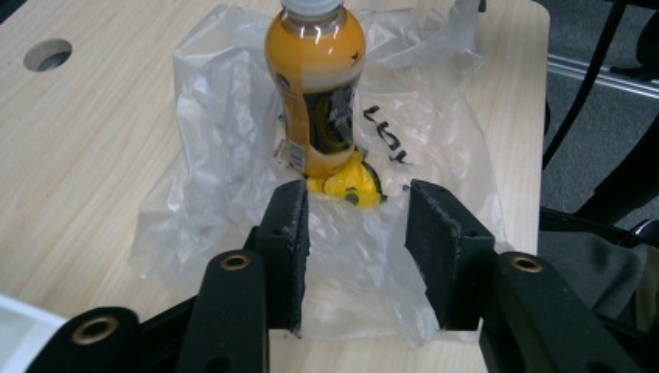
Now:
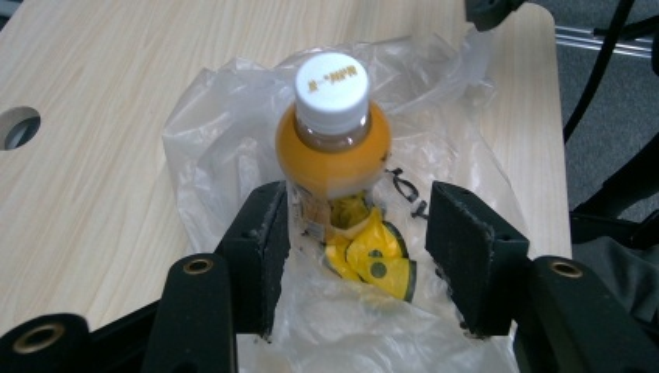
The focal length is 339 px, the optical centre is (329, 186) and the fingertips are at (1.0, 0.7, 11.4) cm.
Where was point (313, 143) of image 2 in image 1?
[294, 32]
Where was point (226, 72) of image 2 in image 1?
[237, 9]
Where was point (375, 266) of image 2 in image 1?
[349, 196]
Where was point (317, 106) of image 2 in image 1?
out of view
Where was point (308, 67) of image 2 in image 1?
out of view
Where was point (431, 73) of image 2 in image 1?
[423, 38]
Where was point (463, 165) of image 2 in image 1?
[445, 122]
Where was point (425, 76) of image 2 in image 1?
[418, 41]
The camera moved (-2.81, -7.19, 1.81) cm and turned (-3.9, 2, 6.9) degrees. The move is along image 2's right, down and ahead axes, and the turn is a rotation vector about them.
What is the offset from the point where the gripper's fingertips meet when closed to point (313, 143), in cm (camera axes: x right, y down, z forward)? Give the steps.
Same point in image 1: (294, 32)
Lens distortion: small
Corrected for the turn = (294, 32) rotated by (3.9, -2, -6.9) degrees = (260, 9)
Shift in y = 9 − 143 = -134 px
Pixels from centre = 9 − 186 = -177 px
Depth = (focal length × move down − pixels from centre × move ahead) / shift = (339 × (-7.19) − (-177) × 1.81) / (-134) = (-2437.41 − (-320.37)) / (-134) = -2117.04 / (-134) = 15.8 cm
Right of the camera = (x − centre x) × depth / focal length = (313 − 329) × 15.8 / 339 = -0.7 cm
Down from the camera = (y − centre y) × depth / focal length = (143 − 186) × 15.8 / 339 = -2.0 cm
Offset = (right, down, depth) − fingertips = (-0.7, -2.0, 15.8) − (1.0, 0.7, 11.4) = (-1.7, -2.7, 4.4) cm
Between the fingers? no
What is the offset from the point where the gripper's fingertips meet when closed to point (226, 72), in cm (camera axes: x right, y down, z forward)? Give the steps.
Same point in image 1: (237, 9)
Lens distortion: small
Corrected for the turn = (237, 9) rotated by (3.9, -2, -6.9) degrees = (197, -10)
Shift in y = -10 − 72 = -82 px
Pixels from centre = -10 − 186 = -196 px
Depth = (focal length × move down − pixels from centre × move ahead) / shift = (339 × (-7.19) − (-196) × 1.81) / (-82) = (-2437.41 − (-354.76)) / (-82) = -2082.65 / (-82) = 25.4 cm
Right of the camera = (x − centre x) × depth / focal length = (226 − 329) × 25.4 / 339 = -7.7 cm
Down from the camera = (y − centre y) × depth / focal length = (72 − 186) × 25.4 / 339 = -8.5 cm
Offset = (right, down, depth) − fingertips = (-7.7, -8.5, 25.4) − (1.0, 0.7, 11.4) = (-8.7, -9.2, 14.0) cm
Between the fingers? no
